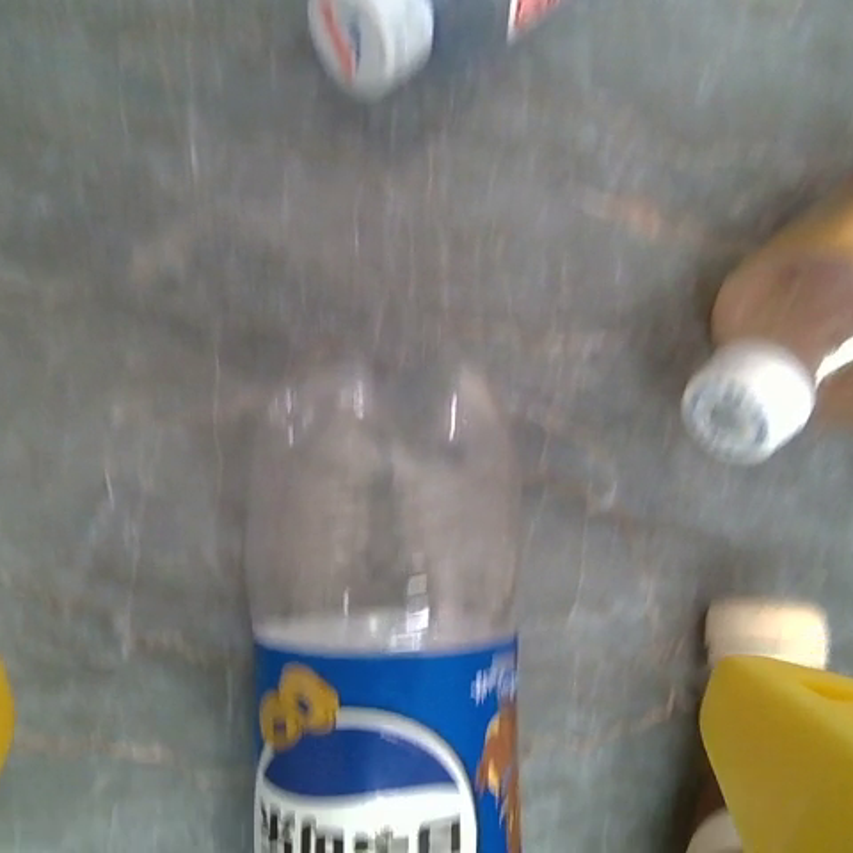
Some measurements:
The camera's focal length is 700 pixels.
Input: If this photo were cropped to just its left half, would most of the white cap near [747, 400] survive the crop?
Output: No
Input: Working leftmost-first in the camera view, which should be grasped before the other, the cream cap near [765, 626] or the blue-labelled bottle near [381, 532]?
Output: The blue-labelled bottle
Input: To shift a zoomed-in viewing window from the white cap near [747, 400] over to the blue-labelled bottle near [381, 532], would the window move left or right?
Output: Left
